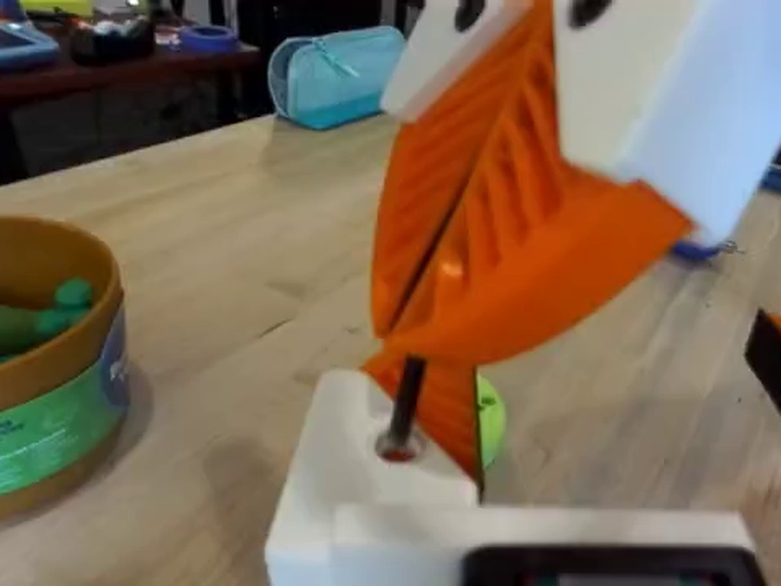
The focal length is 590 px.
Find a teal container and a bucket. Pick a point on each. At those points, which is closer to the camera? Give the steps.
Teal container: pixel (332, 74), depth ≈ 72.8 cm
Bucket: pixel (34, 399), depth ≈ 24.8 cm
Compare the depths: 24.8 < 72.8
Closer: bucket
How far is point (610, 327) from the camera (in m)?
0.479
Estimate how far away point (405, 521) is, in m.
0.100
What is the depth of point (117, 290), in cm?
28.1
